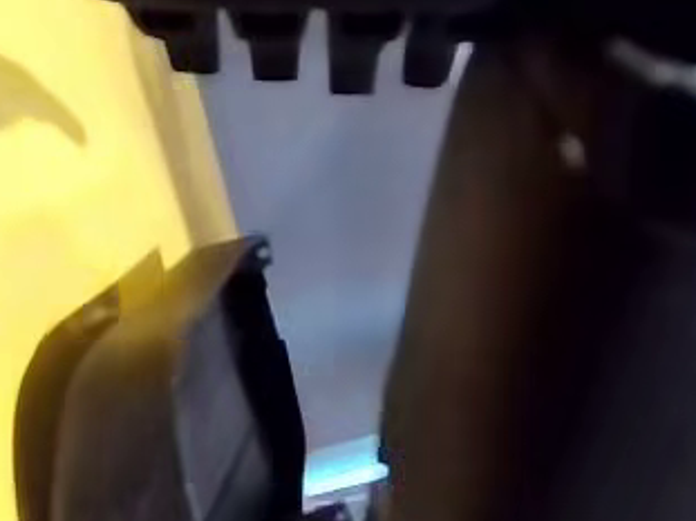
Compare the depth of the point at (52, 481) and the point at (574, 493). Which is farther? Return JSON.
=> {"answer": "point at (52, 481)"}
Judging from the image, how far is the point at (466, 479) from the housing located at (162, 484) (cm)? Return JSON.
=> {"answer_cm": 10.4}
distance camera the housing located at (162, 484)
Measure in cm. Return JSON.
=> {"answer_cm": 15.5}
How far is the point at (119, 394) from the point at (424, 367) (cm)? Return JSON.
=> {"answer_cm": 11.6}
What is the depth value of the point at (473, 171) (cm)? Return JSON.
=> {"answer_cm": 6.2}
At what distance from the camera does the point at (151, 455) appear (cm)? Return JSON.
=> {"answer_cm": 15.7}
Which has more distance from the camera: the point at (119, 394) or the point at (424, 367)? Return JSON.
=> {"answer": "point at (119, 394)"}
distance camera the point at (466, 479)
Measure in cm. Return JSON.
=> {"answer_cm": 7.1}
